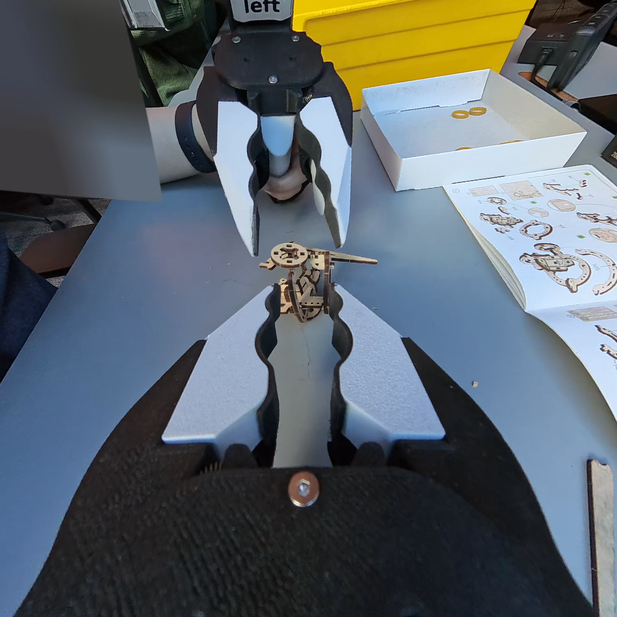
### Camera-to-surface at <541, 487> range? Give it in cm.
Around 12.7 cm.

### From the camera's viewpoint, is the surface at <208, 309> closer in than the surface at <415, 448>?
No.

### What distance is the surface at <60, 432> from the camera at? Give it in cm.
I'd estimate 16.6 cm.

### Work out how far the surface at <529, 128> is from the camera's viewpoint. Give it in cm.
Roughly 29.2 cm.

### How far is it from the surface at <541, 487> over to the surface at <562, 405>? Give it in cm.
4.8 cm or so.

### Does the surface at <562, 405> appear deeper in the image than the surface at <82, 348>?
No.

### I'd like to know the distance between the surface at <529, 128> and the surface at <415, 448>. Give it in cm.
My estimate is 39.9 cm.

